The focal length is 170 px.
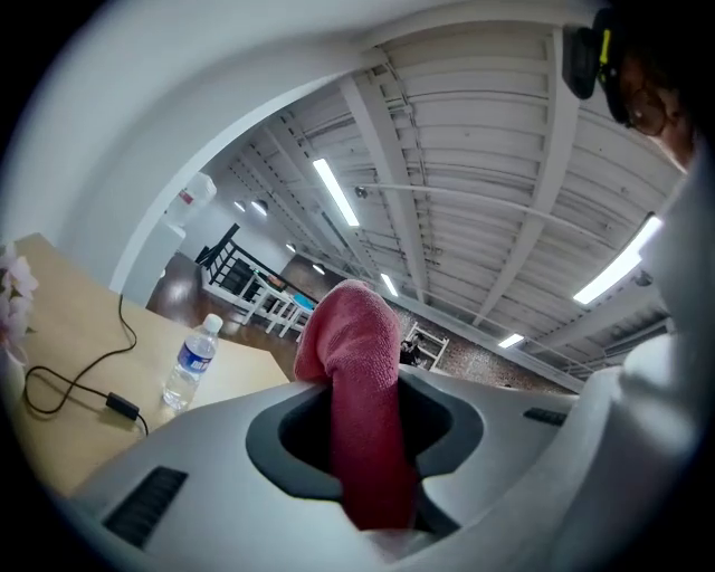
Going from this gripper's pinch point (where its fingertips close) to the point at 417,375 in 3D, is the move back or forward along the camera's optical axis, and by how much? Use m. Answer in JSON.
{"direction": "back", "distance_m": 0.028}

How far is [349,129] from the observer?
178.9cm

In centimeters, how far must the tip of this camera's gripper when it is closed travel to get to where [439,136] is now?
214.5

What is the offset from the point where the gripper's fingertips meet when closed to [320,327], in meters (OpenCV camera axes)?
(-0.035, -0.021, 0.002)

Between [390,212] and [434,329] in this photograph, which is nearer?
[390,212]

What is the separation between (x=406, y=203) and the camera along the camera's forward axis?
7.166 feet

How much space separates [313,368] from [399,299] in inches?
208.92

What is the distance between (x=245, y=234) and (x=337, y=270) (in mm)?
3076

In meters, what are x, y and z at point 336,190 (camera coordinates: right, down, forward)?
(-0.298, -1.220, 2.086)

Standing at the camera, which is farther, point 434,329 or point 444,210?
point 434,329

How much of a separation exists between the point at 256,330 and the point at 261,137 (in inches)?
155.93

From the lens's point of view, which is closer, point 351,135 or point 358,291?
point 358,291

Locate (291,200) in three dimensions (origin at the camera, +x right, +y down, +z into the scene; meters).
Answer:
(-1.952, -2.325, 4.371)

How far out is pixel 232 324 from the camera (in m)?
2.16

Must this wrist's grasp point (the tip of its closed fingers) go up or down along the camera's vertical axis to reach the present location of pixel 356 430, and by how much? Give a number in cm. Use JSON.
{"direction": "down", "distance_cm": 2.5}

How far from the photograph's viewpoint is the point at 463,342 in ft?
13.43

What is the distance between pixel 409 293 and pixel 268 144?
5320 millimetres

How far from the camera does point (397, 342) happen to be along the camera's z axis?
9.7 centimetres

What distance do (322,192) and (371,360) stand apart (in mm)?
3682

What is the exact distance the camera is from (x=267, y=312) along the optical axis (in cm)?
350.5

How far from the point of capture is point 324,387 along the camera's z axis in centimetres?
8.2

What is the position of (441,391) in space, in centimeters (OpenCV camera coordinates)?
(3.7, 5.0, 6.4)

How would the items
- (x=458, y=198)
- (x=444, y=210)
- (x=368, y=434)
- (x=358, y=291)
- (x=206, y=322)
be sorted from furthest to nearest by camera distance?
(x=444, y=210)
(x=458, y=198)
(x=206, y=322)
(x=358, y=291)
(x=368, y=434)

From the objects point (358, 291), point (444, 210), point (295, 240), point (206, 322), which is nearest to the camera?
point (358, 291)

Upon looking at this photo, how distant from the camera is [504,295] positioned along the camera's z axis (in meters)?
2.54

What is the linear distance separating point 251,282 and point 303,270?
2.31 meters

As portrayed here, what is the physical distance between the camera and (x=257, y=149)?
10.116 ft
